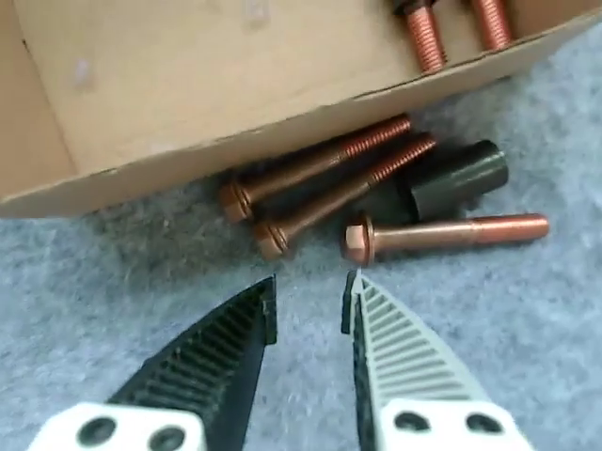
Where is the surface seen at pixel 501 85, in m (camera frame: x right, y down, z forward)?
(0.073, -0.051, 0.155)

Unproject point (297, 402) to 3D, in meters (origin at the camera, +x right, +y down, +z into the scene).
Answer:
(-0.001, 0.067, 0.160)

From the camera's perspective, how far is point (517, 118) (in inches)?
6.10

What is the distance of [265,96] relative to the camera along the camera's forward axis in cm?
15.6

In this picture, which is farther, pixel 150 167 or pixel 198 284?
pixel 198 284

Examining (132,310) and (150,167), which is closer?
(150,167)

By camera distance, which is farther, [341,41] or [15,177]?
[341,41]

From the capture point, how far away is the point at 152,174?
0.116 metres

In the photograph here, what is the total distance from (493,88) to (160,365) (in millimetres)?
143

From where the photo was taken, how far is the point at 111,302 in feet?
0.526

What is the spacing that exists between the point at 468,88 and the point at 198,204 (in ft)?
0.343

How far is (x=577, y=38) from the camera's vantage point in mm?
153

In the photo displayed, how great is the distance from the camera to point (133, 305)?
160mm

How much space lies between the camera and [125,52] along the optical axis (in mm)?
158

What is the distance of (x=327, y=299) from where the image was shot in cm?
15.9

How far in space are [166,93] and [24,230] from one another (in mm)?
75

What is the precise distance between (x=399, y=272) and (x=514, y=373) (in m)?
0.056

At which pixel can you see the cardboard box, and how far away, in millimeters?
(189,102), 158 millimeters
